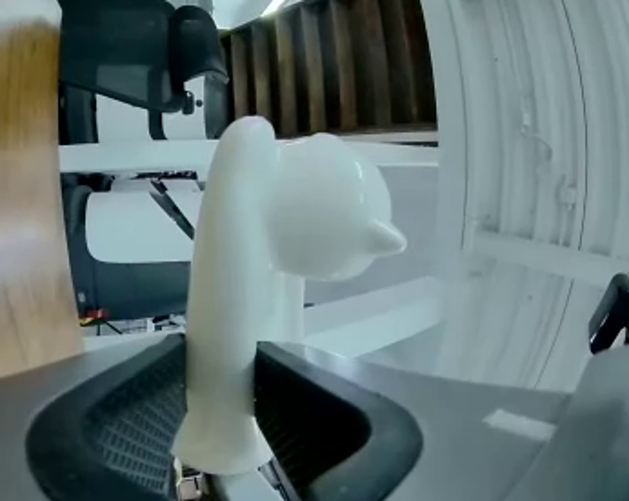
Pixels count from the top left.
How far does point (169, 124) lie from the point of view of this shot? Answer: About 141.2 centimetres from the camera.
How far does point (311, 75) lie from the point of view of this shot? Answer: About 205.2 centimetres from the camera.
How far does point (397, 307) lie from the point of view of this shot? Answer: About 151.8 centimetres from the camera.
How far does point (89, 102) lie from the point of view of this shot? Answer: About 106.9 centimetres from the camera.
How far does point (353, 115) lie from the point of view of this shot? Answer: About 210.8 centimetres from the camera.
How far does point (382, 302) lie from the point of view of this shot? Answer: About 158.4 centimetres from the camera.
